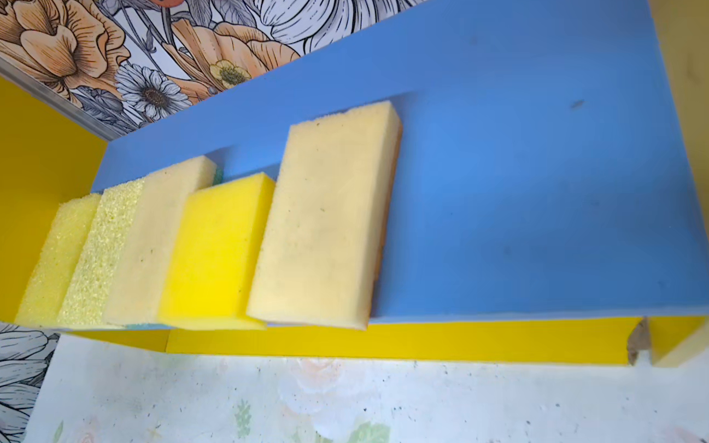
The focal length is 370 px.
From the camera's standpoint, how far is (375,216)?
0.190 meters

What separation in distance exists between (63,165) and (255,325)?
1.051ft

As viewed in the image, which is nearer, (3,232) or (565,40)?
(565,40)

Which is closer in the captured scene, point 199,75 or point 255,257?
point 255,257

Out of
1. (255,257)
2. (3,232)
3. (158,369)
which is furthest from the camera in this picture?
(158,369)

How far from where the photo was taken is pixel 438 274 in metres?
0.175

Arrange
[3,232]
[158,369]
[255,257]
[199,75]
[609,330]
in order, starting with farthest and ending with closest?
[199,75] > [158,369] > [3,232] > [609,330] > [255,257]

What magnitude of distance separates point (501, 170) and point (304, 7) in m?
0.372

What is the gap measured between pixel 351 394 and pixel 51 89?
2.373 feet

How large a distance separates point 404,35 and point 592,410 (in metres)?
0.264

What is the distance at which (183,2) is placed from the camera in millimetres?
483

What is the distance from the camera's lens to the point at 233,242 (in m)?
0.221

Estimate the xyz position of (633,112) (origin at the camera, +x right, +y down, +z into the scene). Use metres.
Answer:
(0.119, -0.043, 0.159)

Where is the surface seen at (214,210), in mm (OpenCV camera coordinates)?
(-90, -5, 243)

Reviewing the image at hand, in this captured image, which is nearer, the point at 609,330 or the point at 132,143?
the point at 609,330

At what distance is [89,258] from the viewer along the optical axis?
31.8cm

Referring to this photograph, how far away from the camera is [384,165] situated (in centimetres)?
20.2

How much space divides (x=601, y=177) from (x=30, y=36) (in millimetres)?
747

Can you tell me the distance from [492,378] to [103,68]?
27.01 inches

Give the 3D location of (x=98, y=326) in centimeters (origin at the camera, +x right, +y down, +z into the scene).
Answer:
(-19.5, 7.6, 27.9)

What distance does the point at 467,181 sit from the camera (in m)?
0.187

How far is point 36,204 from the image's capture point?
366mm

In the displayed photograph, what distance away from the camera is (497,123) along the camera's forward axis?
0.191m
